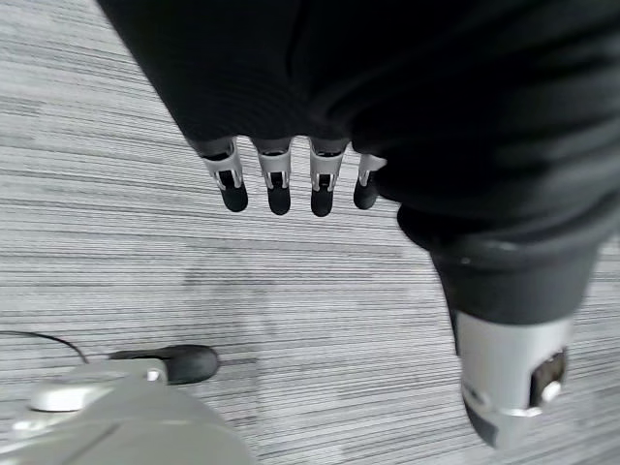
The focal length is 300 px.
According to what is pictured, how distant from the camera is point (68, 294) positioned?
1.685 feet

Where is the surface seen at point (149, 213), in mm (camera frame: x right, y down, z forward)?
(-316, -69, 580)

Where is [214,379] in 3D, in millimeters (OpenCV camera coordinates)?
(-192, 247, 579)

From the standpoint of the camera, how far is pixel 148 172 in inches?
23.29

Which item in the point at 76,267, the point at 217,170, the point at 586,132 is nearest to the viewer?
the point at 586,132

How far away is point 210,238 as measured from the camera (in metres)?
0.616

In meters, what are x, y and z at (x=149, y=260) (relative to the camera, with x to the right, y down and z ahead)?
(-0.309, 0.019, 0.567)

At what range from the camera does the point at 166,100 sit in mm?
84

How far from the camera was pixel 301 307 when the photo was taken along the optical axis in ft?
2.197

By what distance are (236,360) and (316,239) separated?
31.1 cm

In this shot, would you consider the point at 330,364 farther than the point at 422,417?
No

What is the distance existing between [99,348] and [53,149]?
359 millimetres

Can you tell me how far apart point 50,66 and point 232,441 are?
0.718m

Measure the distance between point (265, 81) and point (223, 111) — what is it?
0.80 inches

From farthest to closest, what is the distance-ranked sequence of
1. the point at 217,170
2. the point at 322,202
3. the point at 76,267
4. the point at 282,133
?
the point at 76,267
the point at 322,202
the point at 217,170
the point at 282,133

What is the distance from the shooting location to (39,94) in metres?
0.542

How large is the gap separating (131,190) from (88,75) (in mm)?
237

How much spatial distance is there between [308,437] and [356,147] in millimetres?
696

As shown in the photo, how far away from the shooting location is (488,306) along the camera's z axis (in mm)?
72

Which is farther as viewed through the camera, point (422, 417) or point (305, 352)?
point (422, 417)

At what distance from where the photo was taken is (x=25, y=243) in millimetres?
503

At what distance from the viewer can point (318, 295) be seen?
0.689 meters

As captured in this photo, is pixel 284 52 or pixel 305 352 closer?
pixel 284 52
